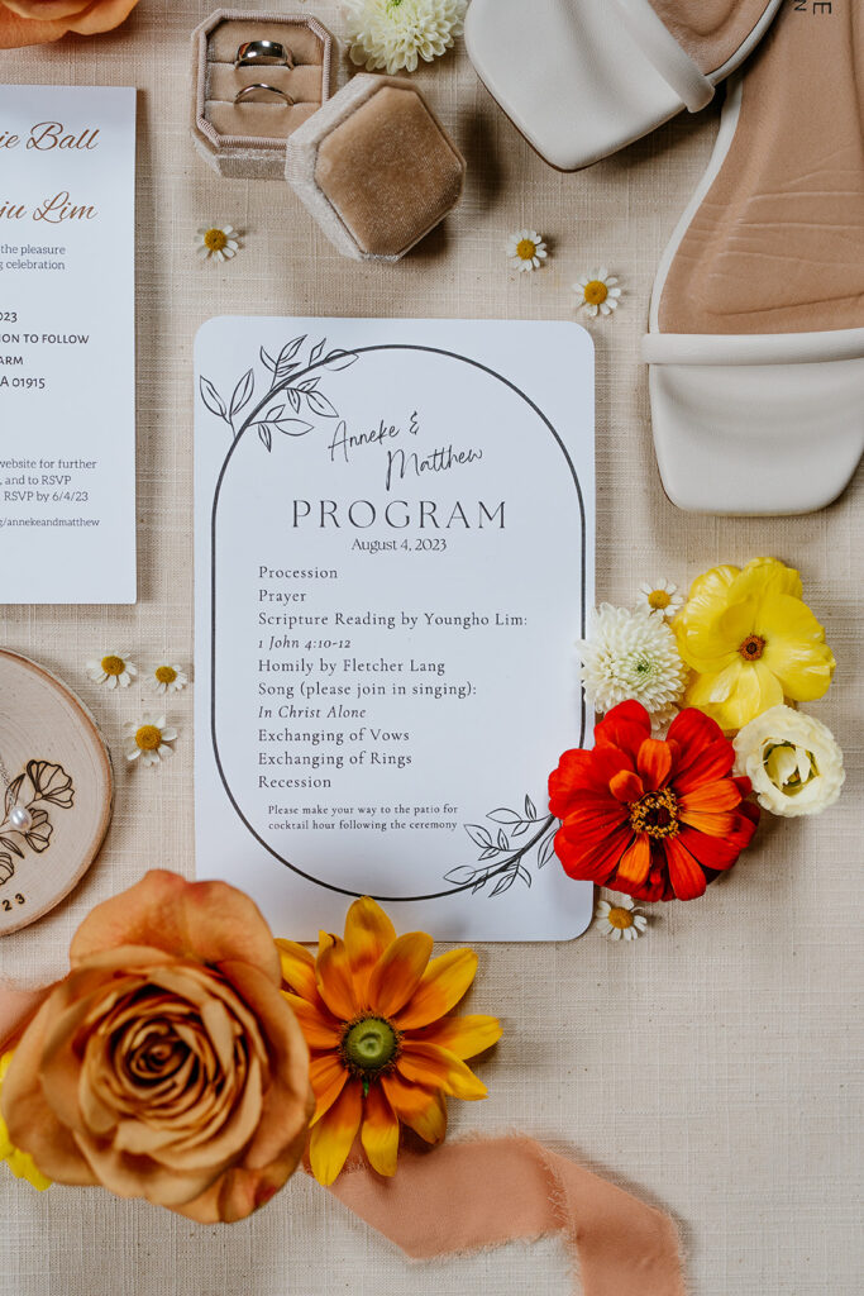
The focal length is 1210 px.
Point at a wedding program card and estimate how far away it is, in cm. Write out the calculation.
Location: (392, 618)
Edges: (392, 323), (402, 929)
Span in pixels = √((402 - 392)² + (929 - 323)²) = 606 px
Physical span ≈ 21.1 cm
Distance = focal length · physical span / span in pixels = 1210 · 21.1 / 606 = 42.1 cm
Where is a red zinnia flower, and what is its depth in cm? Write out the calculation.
Location: (650, 805)
Edges: (552, 813), (746, 795)
Span in pixels = √((746 - 552)² + (813 - 795)²) = 195 px
Physical span ≈ 6.3 cm
Distance = focal length · physical span / span in pixels = 1210 · 6.3 / 195 = 39.1 cm
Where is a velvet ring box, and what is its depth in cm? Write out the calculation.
Location: (376, 167)
Edges: (357, 76), (394, 260)
Span in pixels = √((394 - 357)² + (260 - 76)²) = 188 px
Physical span ≈ 6.0 cm
Distance = focal length · physical span / span in pixels = 1210 · 6.0 / 188 = 38.6 cm
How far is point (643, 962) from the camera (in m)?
0.426
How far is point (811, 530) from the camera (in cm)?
43.1
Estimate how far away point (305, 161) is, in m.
0.381
